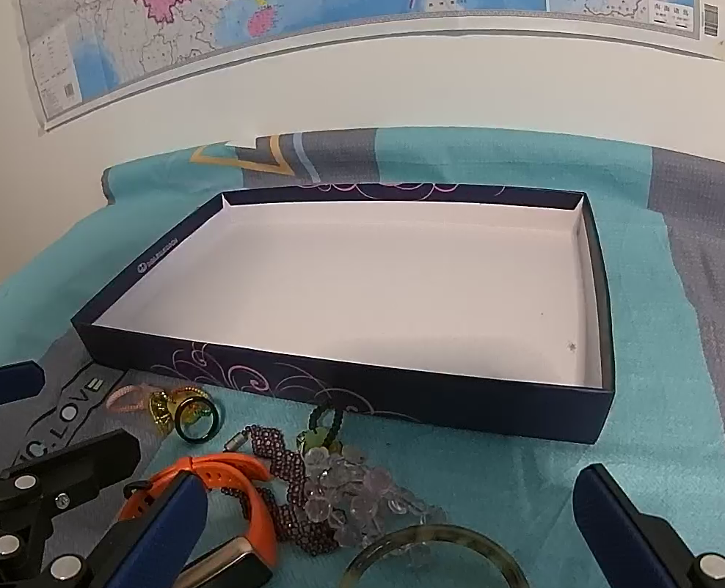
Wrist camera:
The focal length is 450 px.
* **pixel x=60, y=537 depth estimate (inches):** 6
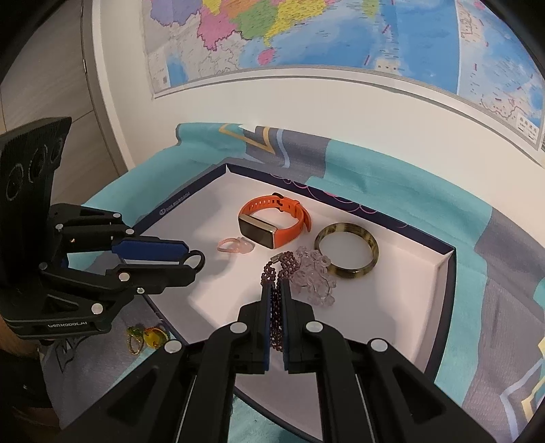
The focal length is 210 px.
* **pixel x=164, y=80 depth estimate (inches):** 16
